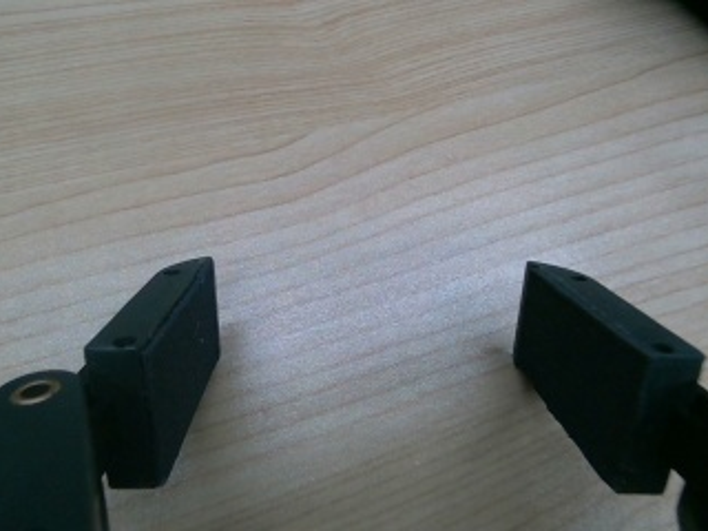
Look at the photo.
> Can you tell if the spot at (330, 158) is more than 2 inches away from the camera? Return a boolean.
true
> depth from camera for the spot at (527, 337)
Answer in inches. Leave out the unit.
3.7
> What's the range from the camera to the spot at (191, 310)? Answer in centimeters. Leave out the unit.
7.8
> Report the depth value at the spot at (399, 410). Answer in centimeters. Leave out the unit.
10.5
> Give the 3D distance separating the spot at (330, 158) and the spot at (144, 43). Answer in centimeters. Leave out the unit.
7.9
